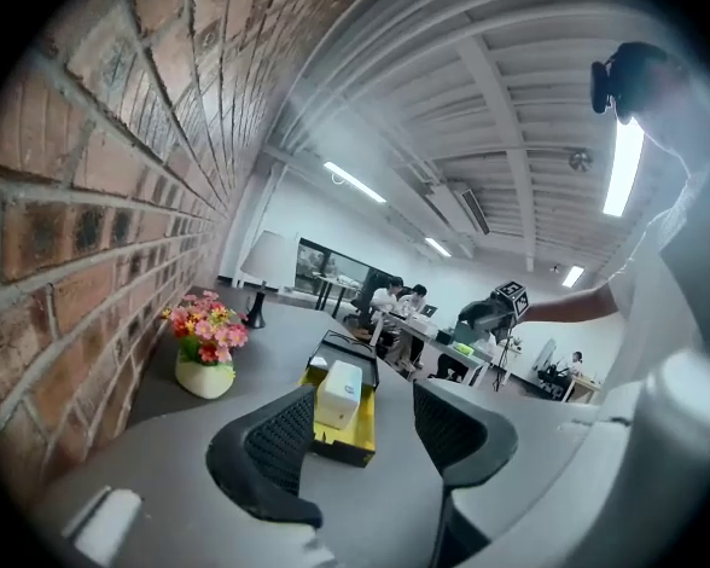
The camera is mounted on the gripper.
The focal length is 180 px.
- What is the distance between the camera and point (384,212) in cm? Round it. Digits only.
= 363
- What is the distance between the camera and point (319,146) in cm? Round it. Digits only.
= 251
- What is the distance between the camera and point (425,307) in cm? Round it. Digits only.
= 197
